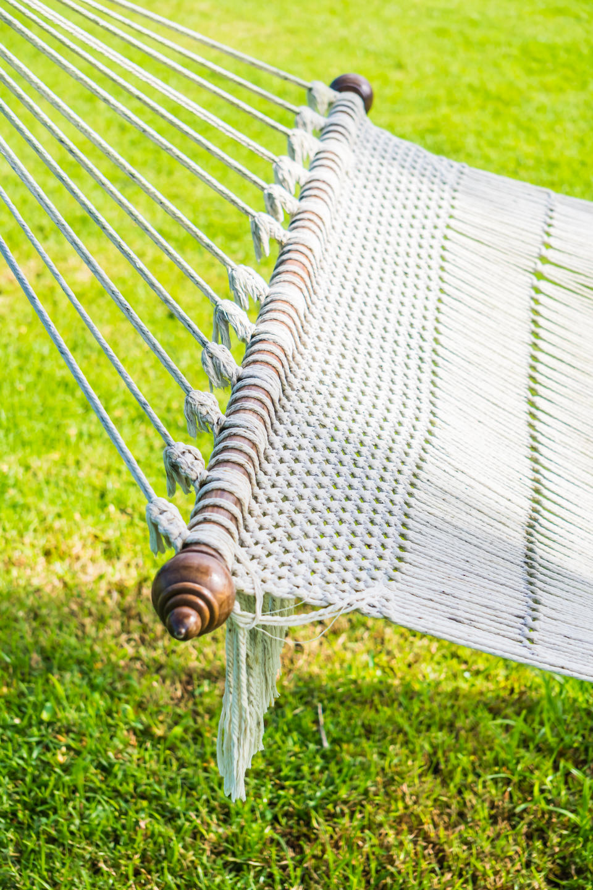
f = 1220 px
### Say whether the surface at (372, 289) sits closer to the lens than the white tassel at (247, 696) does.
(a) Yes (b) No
(b)

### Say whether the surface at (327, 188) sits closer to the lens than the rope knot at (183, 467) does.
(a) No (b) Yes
(a)

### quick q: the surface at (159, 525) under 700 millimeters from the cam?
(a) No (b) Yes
(a)

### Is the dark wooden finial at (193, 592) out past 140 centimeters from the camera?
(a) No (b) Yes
(a)

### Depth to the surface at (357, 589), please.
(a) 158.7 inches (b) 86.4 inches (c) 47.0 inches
(c)

